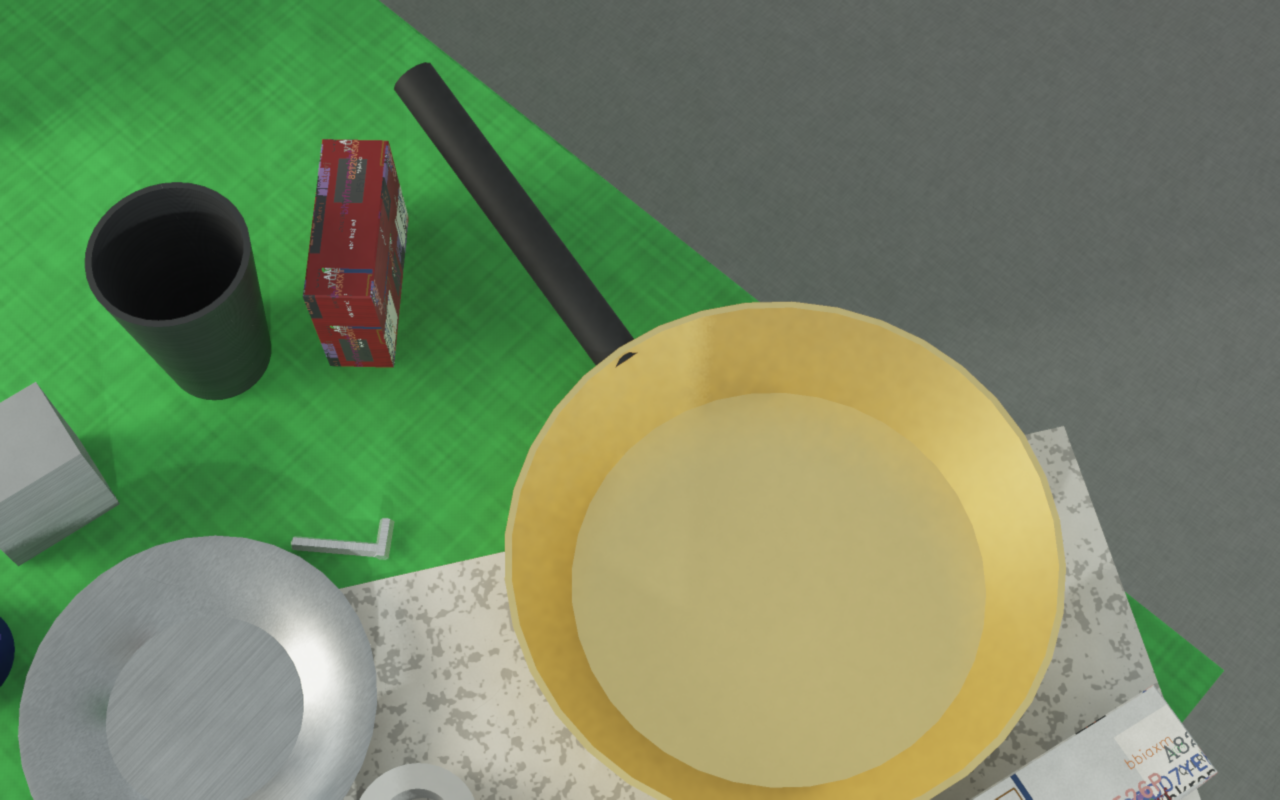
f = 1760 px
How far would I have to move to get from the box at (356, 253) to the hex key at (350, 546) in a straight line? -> 133 mm.
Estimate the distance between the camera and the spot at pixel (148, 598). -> 784 mm.
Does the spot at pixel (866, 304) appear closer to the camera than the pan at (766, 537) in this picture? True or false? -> False.
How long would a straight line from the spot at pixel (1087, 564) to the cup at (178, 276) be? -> 440 mm.
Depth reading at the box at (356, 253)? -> 786 mm.
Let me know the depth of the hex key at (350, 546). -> 800 mm.
